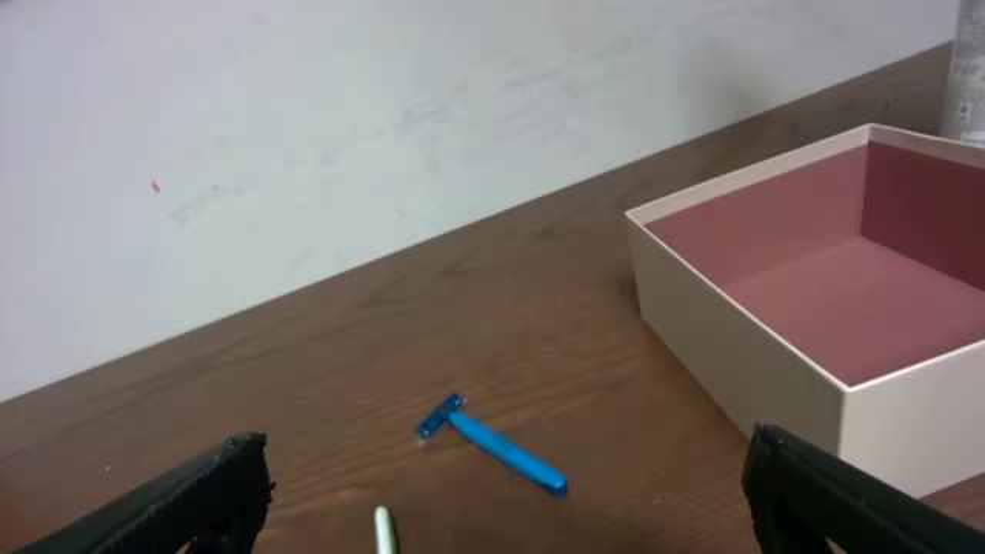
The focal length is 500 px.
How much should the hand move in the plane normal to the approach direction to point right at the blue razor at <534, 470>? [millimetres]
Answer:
23 right, 150 down
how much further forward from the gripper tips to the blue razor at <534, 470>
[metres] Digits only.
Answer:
0.135
